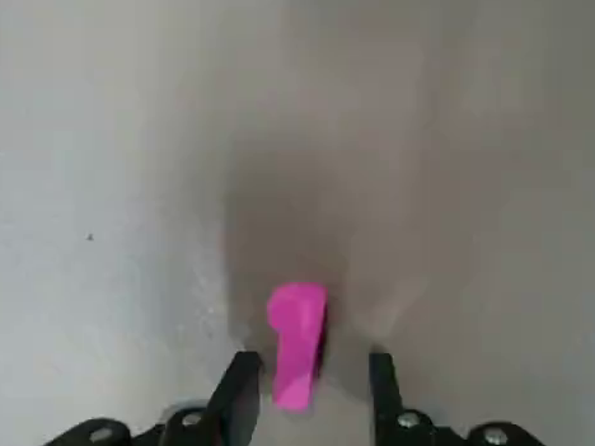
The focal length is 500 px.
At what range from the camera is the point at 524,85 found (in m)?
0.13

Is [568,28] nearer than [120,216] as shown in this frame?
Yes

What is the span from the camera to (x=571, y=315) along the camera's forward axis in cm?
14.2

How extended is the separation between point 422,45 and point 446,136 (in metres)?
0.03

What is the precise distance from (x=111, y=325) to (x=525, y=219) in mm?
137

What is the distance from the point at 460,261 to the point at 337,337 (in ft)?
0.15

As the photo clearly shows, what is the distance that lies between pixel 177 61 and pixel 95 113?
30 millimetres

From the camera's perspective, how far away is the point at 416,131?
0.14 m

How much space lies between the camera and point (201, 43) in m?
0.14

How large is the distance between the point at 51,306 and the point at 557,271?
0.16 m

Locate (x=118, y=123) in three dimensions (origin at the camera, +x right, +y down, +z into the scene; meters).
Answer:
(-0.053, -0.030, 0.152)

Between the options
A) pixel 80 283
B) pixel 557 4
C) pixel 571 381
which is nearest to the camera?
pixel 557 4

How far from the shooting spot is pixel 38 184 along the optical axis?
162 mm

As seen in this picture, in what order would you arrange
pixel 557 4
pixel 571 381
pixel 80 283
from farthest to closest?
pixel 80 283 → pixel 571 381 → pixel 557 4

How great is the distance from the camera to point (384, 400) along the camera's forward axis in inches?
4.59

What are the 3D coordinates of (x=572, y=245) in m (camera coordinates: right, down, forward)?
(0.080, 0.007, 0.137)

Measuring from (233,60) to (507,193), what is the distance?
0.285ft

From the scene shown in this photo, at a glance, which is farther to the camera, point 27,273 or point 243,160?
point 27,273

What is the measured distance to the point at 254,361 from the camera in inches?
5.73

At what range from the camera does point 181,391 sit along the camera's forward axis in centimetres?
17.3

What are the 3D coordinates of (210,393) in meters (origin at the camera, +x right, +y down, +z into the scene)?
(-0.029, 0.058, 0.171)

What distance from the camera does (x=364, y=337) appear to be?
156mm

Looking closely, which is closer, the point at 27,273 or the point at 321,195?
the point at 321,195
